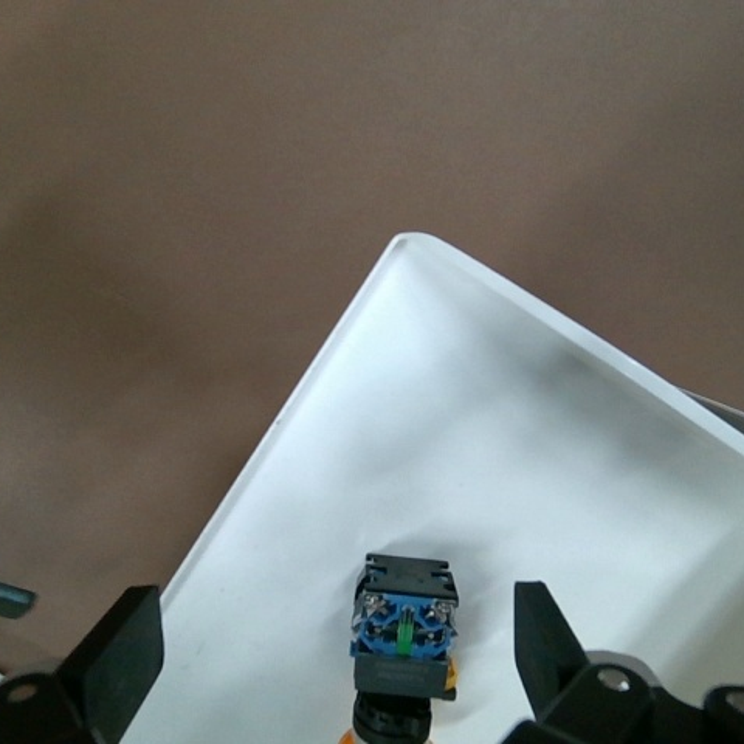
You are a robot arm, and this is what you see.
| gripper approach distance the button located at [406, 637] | 4 centimeters |
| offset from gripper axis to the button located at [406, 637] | 2 centimeters right, 4 centimeters down |
